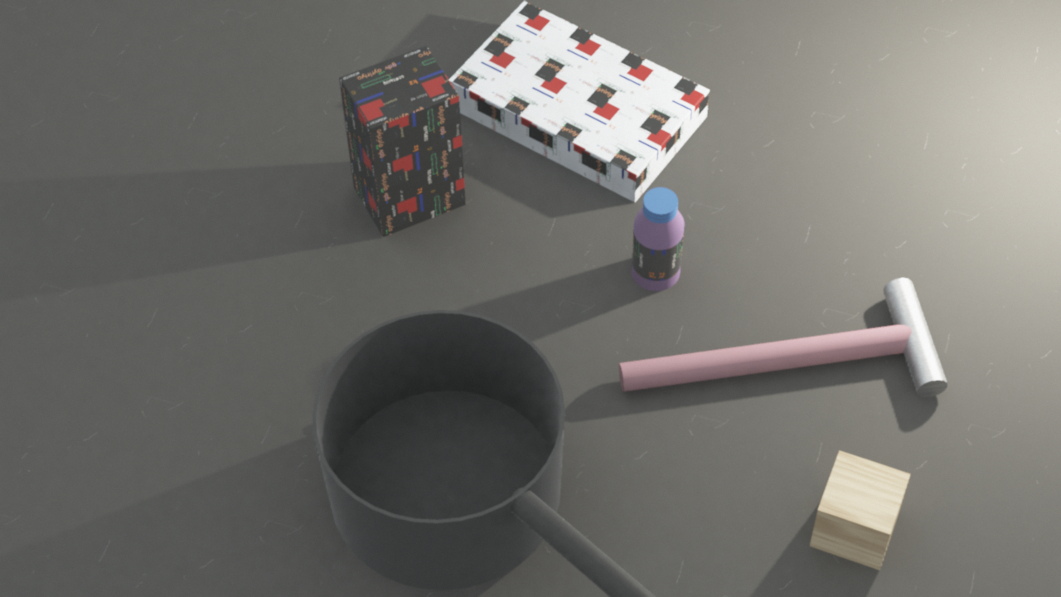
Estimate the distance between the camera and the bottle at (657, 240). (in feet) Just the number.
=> 5.4
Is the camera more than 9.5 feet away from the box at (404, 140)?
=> nope
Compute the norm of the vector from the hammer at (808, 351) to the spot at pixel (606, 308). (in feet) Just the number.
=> 0.6
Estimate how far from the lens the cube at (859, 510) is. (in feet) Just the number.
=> 4.9
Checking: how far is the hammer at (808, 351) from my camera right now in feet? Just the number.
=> 5.3
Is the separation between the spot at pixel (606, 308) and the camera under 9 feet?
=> yep
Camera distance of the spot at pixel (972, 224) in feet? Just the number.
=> 5.7
